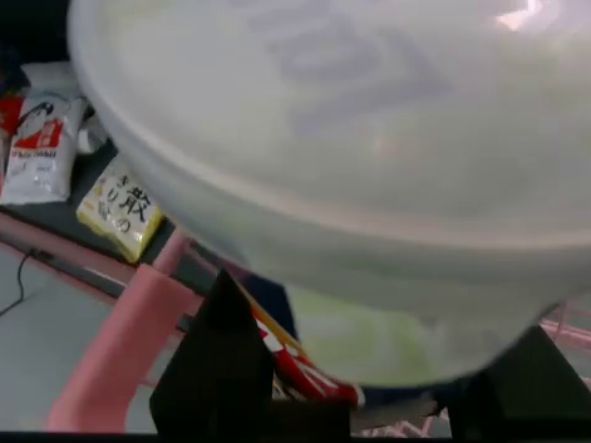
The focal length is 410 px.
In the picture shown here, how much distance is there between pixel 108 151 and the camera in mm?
583

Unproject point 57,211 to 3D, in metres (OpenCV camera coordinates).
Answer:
(-0.315, -0.013, 0.556)

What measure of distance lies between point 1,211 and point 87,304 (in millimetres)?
574

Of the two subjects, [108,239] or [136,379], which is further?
[108,239]

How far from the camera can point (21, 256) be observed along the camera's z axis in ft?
3.99

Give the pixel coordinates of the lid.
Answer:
(393,146)

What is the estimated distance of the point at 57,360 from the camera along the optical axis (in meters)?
1.09

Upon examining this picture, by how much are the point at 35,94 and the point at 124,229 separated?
30.7 cm

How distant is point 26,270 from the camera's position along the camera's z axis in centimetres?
124.5

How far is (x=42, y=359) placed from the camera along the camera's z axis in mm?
1111

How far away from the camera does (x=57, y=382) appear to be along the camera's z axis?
3.504 feet

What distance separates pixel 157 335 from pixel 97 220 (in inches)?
14.61

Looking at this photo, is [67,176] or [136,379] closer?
[136,379]

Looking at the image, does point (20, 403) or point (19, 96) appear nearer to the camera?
point (19, 96)

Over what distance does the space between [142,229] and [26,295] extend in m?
0.98

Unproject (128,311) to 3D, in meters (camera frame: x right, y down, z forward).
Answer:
(-0.066, 0.036, 0.165)

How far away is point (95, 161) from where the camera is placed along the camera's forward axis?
578mm

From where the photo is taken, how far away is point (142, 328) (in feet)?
0.55
